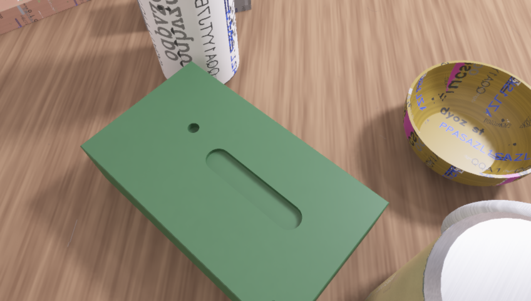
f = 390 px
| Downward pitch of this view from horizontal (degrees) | 60 |
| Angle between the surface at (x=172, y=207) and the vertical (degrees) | 90 |
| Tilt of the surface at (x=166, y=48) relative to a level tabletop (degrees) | 90 |
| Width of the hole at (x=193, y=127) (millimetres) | 8 |
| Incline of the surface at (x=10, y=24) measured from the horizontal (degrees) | 90 |
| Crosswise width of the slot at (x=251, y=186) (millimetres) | 15 |
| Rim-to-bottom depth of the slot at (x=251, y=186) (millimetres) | 3 |
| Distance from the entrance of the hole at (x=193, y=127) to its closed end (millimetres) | 5 |
